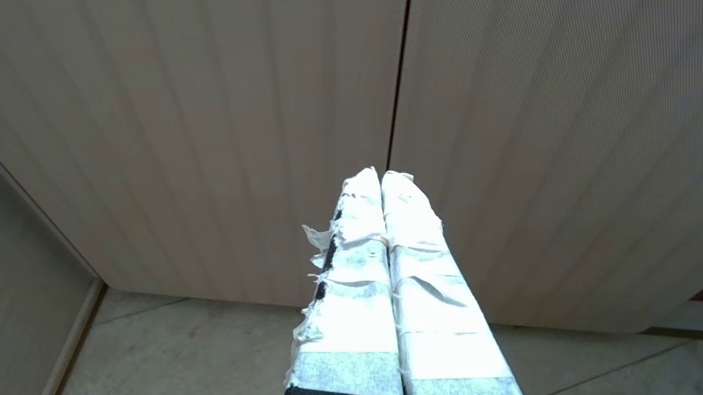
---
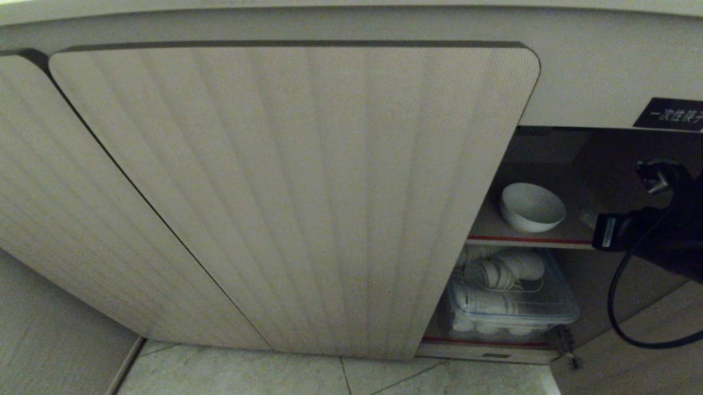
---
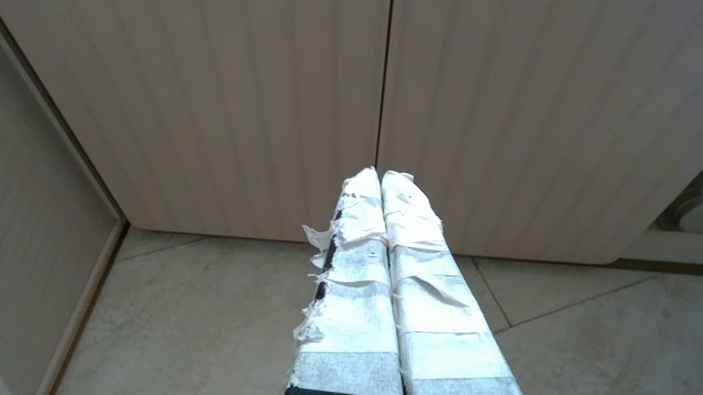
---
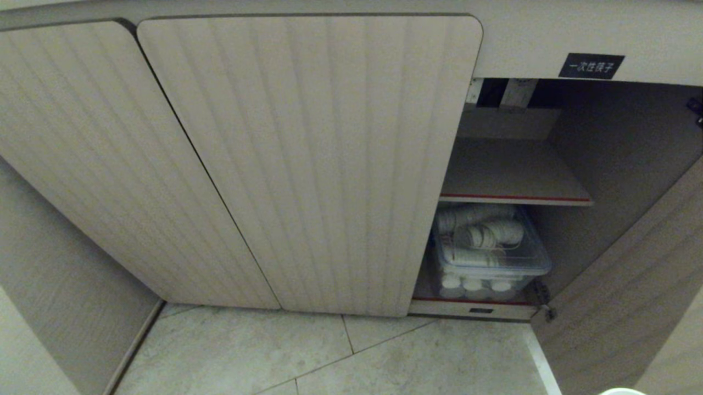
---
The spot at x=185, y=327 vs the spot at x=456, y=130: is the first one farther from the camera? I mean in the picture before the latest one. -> yes
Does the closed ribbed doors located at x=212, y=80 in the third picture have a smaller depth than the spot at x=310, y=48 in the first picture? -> no
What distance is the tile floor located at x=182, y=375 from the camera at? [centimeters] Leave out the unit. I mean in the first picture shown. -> 72.6
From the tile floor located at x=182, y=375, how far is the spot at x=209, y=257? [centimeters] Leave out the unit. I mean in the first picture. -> 23.0
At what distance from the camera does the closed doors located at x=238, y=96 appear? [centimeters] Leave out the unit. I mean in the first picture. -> 40.5
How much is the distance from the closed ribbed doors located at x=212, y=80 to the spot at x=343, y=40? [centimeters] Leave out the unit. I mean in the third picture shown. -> 17.0
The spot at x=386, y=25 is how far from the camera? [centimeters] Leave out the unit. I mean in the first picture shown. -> 34.2
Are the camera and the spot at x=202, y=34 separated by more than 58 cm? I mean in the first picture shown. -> no
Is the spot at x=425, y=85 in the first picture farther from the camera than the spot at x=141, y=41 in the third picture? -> no
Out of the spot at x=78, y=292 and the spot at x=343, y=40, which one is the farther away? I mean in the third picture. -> spot at x=78, y=292
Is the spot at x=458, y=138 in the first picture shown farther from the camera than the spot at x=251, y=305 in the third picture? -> no
